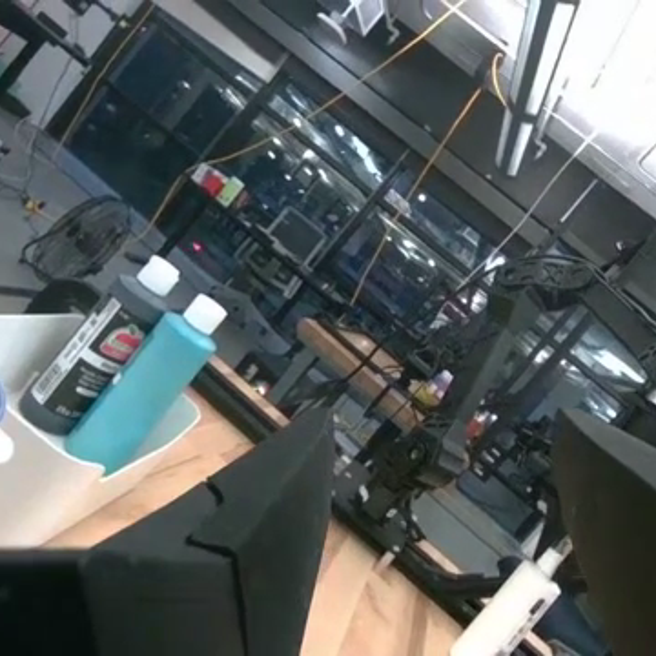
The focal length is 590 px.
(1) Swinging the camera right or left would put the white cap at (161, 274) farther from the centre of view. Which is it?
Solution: right
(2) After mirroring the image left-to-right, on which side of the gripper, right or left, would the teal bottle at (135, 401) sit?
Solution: right
